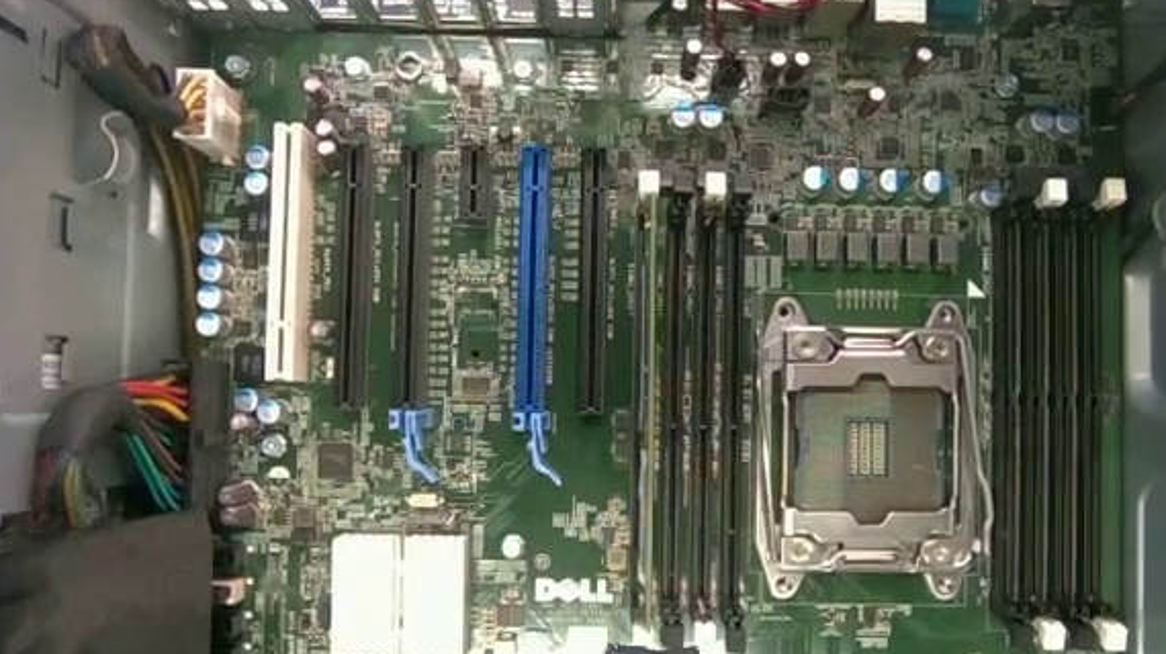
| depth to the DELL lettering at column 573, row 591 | 277 mm. |
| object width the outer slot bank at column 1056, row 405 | 38 mm. |
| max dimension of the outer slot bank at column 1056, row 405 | 138 mm. |
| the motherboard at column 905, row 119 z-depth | 285 mm. |
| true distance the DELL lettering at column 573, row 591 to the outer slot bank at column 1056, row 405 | 180 mm. |
